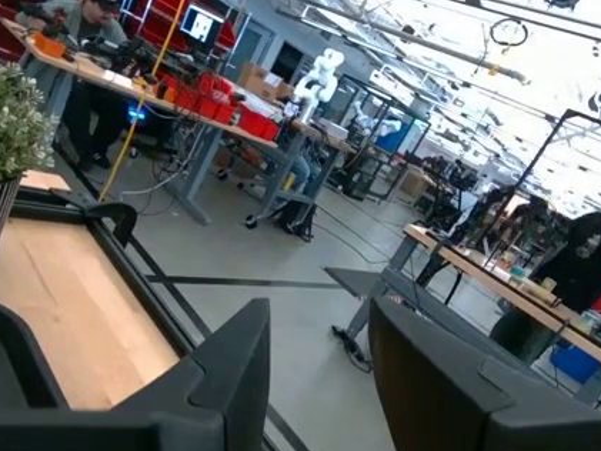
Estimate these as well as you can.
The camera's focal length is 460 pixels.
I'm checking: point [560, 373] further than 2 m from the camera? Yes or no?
Yes
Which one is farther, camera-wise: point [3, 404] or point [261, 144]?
point [261, 144]
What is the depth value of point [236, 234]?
Roughly 3.37 m from the viewpoint.
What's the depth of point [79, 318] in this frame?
It's roughly 0.51 m from the lens.
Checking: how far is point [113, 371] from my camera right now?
Looks like 0.46 m.
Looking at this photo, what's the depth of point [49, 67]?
Maybe 2.35 m.
